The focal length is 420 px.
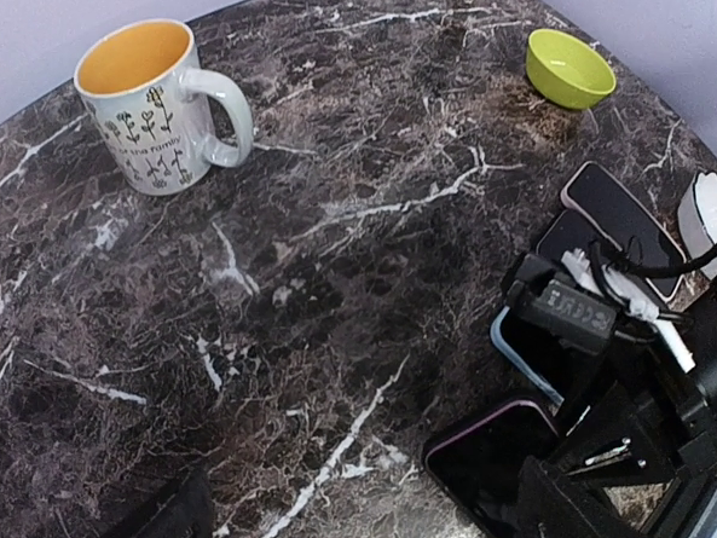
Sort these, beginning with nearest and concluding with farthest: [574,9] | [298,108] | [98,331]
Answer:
[98,331]
[298,108]
[574,9]

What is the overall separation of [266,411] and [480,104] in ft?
1.162

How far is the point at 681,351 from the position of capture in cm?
15.3

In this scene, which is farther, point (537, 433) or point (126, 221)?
point (126, 221)

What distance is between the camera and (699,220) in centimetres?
32.3

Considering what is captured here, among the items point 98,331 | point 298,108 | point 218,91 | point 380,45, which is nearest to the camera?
point 218,91

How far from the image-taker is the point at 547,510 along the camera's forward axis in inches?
2.91

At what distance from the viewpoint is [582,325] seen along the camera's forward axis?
0.157 metres

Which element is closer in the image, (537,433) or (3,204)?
(537,433)

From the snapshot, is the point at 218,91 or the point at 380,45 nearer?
the point at 218,91

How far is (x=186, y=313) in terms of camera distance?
0.279 meters

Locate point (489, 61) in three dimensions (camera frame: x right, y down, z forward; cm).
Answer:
(15.6, -24.8, 43.7)

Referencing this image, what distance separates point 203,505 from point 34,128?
45.3 cm

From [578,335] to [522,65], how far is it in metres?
0.411

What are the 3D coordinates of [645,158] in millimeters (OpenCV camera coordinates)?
(343, -132, 404)

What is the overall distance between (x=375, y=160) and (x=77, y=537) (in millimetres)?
382

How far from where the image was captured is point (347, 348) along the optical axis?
0.281m

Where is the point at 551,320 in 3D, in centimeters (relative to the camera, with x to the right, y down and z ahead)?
(8.1, 2.2, 16.0)

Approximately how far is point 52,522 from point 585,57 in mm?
692

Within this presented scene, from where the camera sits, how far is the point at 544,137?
0.391 meters

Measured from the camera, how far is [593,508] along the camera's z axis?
2.49 inches

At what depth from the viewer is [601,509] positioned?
0.063m

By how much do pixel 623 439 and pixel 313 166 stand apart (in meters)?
0.297
